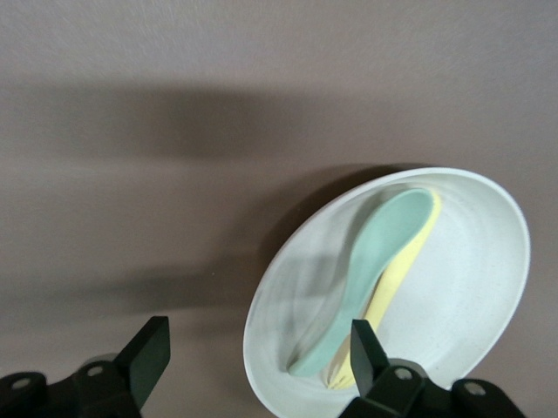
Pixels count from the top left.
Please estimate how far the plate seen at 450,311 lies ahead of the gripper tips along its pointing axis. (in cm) 9.3cm.
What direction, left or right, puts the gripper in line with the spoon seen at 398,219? Right.
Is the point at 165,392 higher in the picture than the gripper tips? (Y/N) N.
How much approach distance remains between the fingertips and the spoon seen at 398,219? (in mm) 33mm.
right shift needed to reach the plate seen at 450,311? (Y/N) Y.
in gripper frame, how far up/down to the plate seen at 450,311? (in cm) 2.2cm down.
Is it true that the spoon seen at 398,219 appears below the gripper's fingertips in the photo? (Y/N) N.
